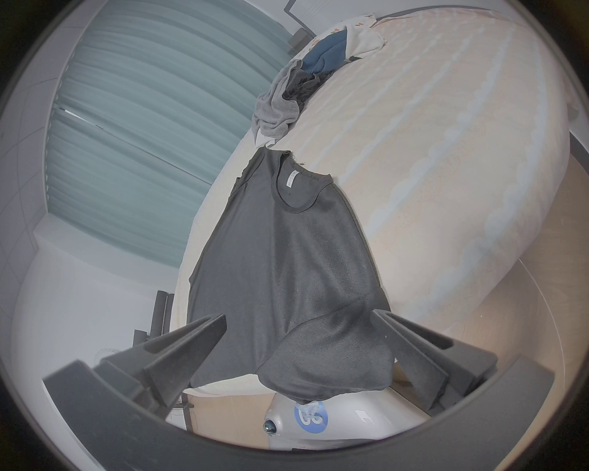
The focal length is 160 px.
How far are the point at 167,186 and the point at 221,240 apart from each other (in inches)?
64.38

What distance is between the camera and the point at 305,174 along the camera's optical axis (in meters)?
0.243

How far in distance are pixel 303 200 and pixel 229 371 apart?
0.291 m

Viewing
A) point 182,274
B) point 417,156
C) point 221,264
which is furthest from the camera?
point 182,274

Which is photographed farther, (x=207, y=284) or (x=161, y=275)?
(x=161, y=275)

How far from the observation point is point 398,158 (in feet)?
0.440

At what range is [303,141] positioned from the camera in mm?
300

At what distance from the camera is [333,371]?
0.108 m

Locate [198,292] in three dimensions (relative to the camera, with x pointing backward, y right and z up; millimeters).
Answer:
(-446, -306, -180)

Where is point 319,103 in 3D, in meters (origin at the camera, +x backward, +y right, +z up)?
(-0.323, 0.064, 0.330)

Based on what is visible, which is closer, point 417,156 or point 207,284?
point 417,156

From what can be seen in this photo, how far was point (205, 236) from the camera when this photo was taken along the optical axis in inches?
25.52

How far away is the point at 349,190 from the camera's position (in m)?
0.169

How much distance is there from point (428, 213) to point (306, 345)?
15.4 centimetres

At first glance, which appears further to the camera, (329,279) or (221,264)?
(221,264)

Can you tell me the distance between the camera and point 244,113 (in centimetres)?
121.0

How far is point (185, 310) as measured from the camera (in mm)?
540

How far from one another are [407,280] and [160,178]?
2048 mm

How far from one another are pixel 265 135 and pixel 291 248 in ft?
1.255

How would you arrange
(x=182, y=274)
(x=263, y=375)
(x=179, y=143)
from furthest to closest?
(x=179, y=143), (x=182, y=274), (x=263, y=375)

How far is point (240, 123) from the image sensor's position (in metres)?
1.255

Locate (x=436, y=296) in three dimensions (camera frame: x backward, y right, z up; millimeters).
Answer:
(-83, 98, -42)

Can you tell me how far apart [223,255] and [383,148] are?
0.382 metres
